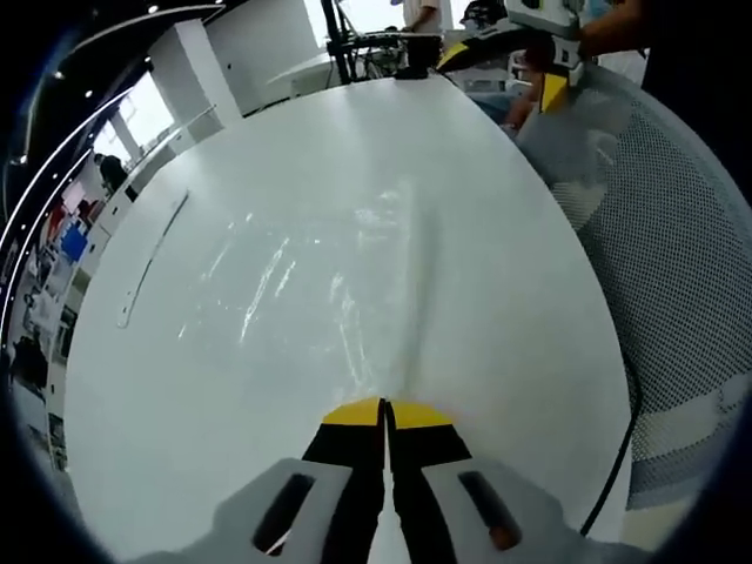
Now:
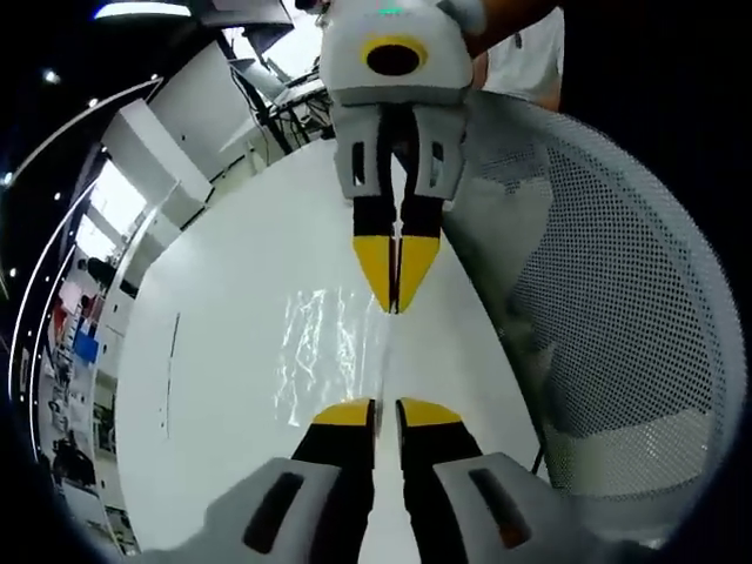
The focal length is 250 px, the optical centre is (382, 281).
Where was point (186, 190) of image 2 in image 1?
[217, 116]
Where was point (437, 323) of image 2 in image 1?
[529, 228]
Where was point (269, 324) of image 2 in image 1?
[312, 196]
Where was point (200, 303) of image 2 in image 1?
[219, 182]
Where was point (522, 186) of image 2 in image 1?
[615, 137]
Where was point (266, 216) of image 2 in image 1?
[324, 118]
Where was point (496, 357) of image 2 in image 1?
[587, 276]
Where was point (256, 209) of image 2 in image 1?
[312, 113]
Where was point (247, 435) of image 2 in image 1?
[234, 323]
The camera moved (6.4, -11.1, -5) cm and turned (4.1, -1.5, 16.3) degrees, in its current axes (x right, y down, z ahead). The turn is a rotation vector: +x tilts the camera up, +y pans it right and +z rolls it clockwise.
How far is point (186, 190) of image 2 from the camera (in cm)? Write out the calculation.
Same point in image 1: (217, 116)
Lens distortion: too large to triangulate
Estimated depth: about 266.1 cm
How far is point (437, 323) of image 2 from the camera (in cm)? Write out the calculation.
Same point in image 1: (529, 228)
Lens distortion: too large to triangulate
Estimated depth: about 24.2 cm
